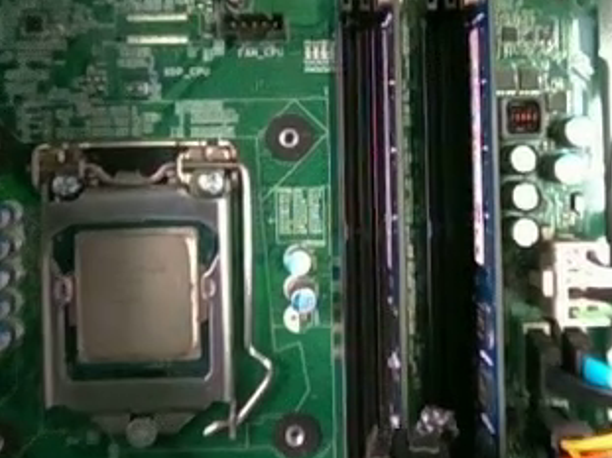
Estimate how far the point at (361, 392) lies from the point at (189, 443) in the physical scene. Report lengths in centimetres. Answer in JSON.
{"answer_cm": 4.5}
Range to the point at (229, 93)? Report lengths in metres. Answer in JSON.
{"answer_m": 0.197}
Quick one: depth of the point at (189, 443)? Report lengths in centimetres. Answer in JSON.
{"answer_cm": 20.3}
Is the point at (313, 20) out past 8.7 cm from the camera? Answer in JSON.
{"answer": true}
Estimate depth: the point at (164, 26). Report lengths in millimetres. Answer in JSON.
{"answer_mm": 197}
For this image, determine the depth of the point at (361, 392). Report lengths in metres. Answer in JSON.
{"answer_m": 0.199}
